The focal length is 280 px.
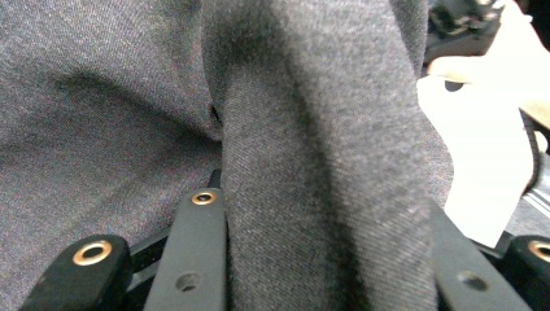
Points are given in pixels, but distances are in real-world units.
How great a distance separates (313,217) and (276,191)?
1.1 cm

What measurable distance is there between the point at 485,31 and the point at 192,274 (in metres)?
0.277

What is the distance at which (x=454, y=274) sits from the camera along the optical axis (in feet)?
0.186

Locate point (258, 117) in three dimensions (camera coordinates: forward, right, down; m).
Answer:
(0.070, -0.004, -0.010)

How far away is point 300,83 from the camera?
2.28 inches

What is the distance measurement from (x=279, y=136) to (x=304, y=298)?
0.037 m

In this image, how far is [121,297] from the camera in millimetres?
63

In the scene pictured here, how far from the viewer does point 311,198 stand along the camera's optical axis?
6.0 cm

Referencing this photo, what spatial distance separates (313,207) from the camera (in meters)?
0.061

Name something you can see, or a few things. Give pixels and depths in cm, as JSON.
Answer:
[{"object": "garment", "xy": [324, 195], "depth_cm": 5.8}]

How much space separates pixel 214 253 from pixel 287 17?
0.174ft

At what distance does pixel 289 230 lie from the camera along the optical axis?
64 mm

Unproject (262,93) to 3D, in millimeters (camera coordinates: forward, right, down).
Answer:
(69, -3, -15)

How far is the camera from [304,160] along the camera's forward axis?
61 mm

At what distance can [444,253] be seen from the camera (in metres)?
0.062
